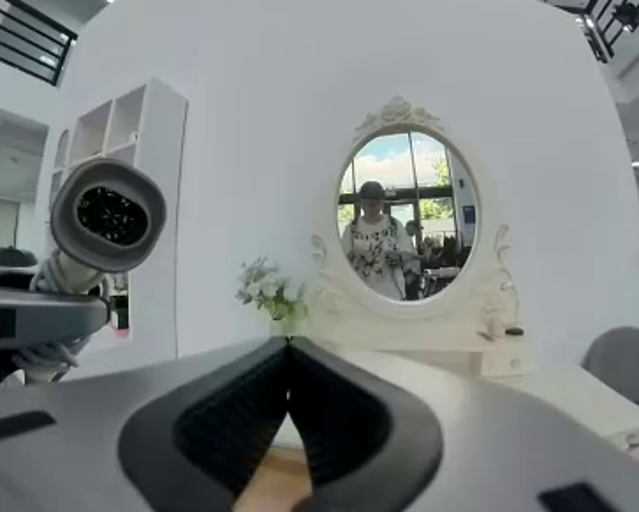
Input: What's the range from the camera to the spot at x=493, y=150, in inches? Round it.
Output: 28 inches
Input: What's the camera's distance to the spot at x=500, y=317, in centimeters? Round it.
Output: 70 centimeters
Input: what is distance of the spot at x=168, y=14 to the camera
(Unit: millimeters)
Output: 1143 millimeters
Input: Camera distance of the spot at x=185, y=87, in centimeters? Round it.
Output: 107 centimeters
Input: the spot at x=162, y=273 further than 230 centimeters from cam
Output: No
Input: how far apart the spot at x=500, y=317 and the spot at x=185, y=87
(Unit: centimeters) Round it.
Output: 162 centimeters
